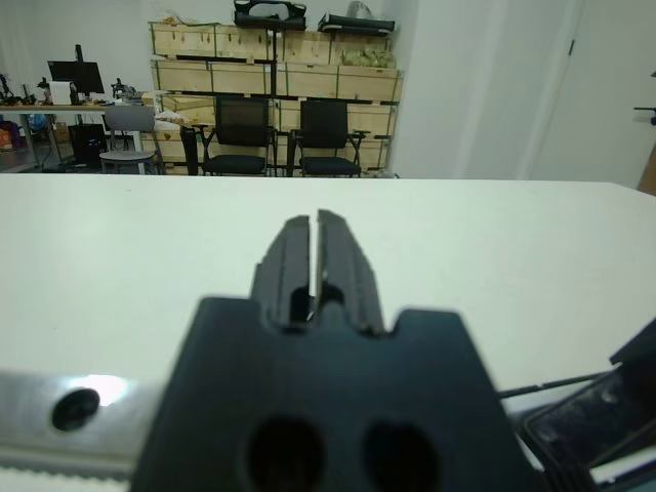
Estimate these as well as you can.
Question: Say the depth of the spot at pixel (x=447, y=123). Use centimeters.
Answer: 241.7 cm

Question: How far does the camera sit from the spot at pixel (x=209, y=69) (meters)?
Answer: 2.296 m

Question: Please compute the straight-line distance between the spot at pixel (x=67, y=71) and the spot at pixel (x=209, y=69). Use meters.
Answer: 1.466 m

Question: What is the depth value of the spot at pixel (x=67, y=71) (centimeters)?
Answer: 263.6 cm

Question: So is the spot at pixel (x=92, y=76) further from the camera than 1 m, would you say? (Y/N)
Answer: Y

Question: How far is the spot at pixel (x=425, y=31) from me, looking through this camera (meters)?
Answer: 2.143 m

